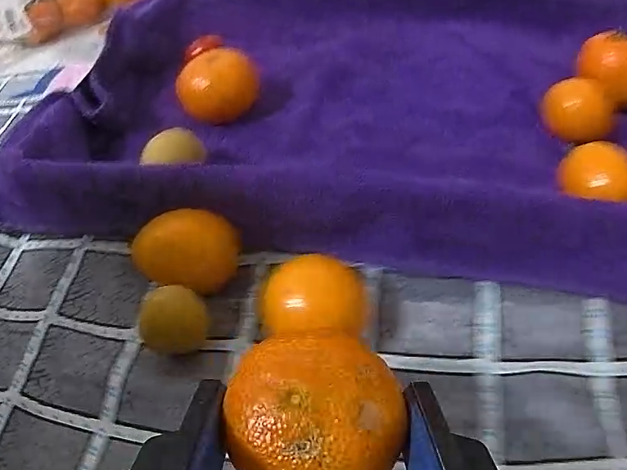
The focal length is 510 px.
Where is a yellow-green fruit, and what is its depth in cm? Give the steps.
Pixel: (171, 321)
Endpoints: (173, 285), (173, 353)
Size in the image = 353 - 285 = 68 px
Real size ≈ 2.3 cm
Depth = focal length × real size / size in the image = 510 × 2.3 / 68 = 17.2 cm
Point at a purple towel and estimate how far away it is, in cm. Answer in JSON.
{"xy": [394, 139], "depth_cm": 22.6}
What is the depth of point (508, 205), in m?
0.16
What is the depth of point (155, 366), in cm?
17.3
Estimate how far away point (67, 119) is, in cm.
22.3
